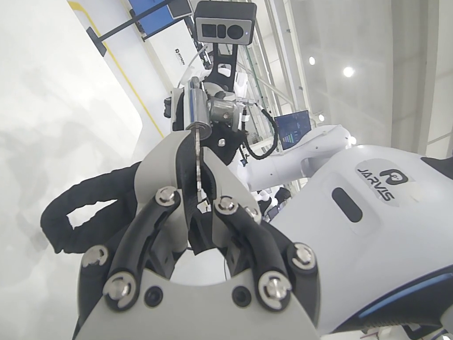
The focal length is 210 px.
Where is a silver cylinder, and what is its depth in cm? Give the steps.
Location: (196, 114)
Edge pixels: (183, 110), (207, 107)
Size in the image = √((207 − 183)² + (110 − 107)²) = 24 px
Real size ≈ 1.8 cm
Distance = focal length × real size ÷ size in the image = 210 × 1.8 ÷ 24 = 15.8 cm
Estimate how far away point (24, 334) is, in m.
0.190
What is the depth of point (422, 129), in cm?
413.4
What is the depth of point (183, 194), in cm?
11.1
